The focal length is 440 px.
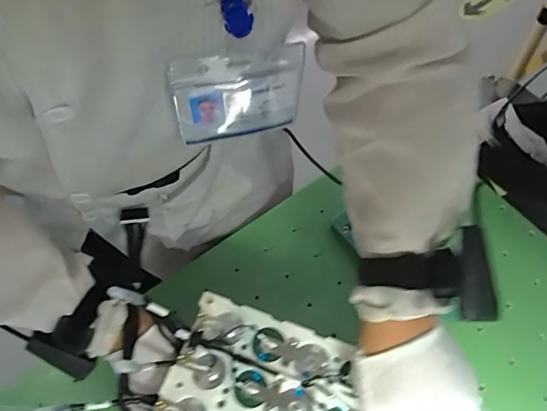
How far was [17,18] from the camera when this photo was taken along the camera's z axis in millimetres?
235

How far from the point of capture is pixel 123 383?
0.39 metres

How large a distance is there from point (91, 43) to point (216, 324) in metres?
0.27

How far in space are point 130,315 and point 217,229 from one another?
0.759 ft

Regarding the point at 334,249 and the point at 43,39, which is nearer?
the point at 43,39

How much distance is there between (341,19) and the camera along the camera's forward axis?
1.049 ft

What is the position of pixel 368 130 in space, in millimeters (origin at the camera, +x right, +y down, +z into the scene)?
(76, -59, 360)

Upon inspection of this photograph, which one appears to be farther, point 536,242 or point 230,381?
point 536,242

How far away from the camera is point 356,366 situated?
1.134 ft

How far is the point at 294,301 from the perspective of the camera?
1.939 feet

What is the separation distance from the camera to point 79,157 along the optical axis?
364 millimetres

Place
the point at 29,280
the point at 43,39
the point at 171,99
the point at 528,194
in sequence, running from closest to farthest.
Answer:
the point at 43,39 → the point at 171,99 → the point at 29,280 → the point at 528,194

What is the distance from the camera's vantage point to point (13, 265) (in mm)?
377

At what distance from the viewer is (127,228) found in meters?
0.48

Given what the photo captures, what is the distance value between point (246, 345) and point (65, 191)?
0.720 ft

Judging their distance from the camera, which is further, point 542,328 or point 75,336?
point 542,328

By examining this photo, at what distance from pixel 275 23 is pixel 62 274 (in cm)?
28.6

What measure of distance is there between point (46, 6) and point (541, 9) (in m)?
1.09

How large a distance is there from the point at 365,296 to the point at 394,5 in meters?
0.21

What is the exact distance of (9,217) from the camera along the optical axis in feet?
1.33

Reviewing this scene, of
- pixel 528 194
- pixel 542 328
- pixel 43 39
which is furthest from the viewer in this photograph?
pixel 528 194

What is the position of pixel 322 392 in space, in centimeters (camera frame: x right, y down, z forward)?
(4.3, 16.2, 37.6)

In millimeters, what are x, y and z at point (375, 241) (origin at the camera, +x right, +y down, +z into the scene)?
(82, 30, 358)
